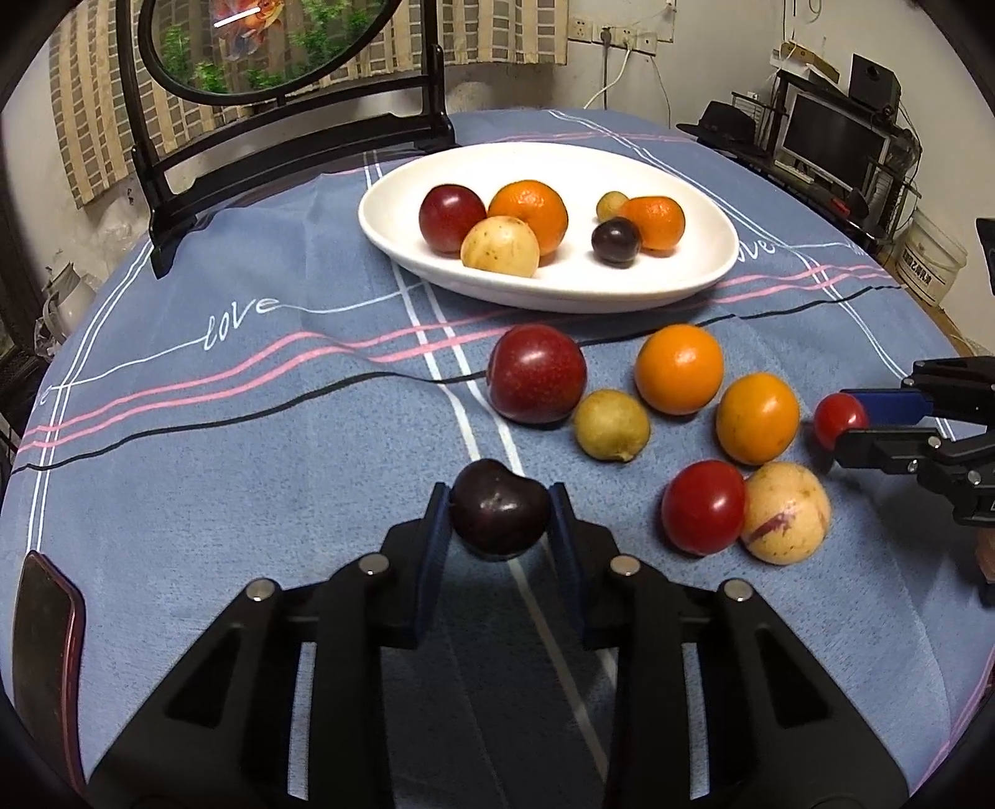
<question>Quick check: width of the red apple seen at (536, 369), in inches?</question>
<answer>That'd be about 1.4 in.</answer>
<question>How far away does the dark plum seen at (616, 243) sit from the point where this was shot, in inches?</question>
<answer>The dark plum seen at (616, 243) sits about 7.8 in away.</answer>
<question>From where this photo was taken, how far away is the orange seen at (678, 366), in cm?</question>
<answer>That's 13.3 cm.</answer>
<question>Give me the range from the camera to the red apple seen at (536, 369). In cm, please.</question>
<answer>Roughly 12.8 cm.</answer>
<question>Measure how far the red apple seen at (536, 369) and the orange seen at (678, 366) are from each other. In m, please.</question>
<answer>Estimated: 0.056 m.</answer>
